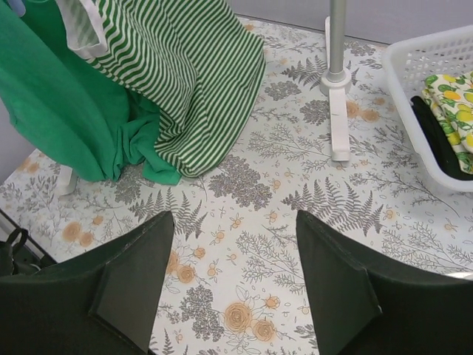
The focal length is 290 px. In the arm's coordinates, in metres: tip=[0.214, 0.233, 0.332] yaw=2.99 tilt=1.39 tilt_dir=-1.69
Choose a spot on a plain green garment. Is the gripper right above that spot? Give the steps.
Plain green garment: pixel (64, 106)
Spot straight below the gripper: (285, 300)
Offset right in the image ≈ -0.316 m
Offset up in the image ≈ 0.278 m
Image right, in the arm's axes = (cos(yaw), sin(yaw)) = (cos(2.99), sin(2.99)) = (-0.989, 0.151)
Image up, in the arm's axes = (-sin(yaw), cos(yaw)) = (-0.151, -0.989)
Move = offset right * image right + offset up * image up = -0.316 * (-0.989, 0.151) + 0.278 * (-0.151, -0.989) = (0.271, -0.323) m
New position = tip + move = (0.214, 0.233) + (0.271, -0.323) = (0.485, -0.090) m
Distance to move = sqrt(0.271^2 + (-0.323)^2) = 0.422 m
Lined up (within 0.02 m)? 0.422 >= 0.02, so no
